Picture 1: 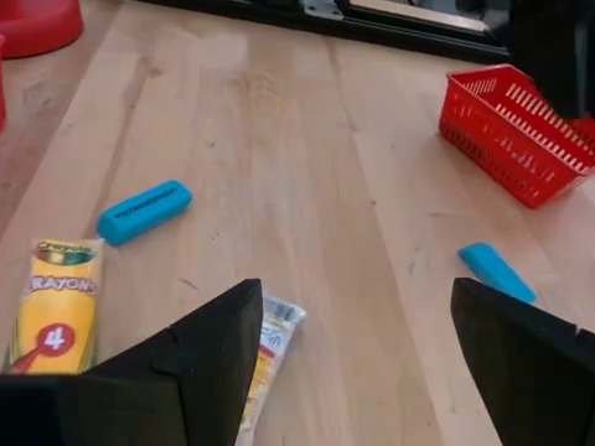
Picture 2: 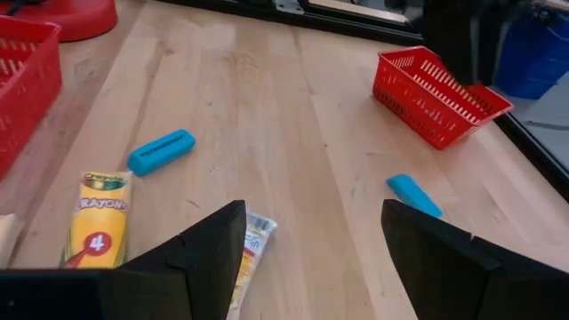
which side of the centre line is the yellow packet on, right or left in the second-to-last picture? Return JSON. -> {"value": "left"}
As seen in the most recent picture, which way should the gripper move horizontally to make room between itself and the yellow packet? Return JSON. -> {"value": "right"}
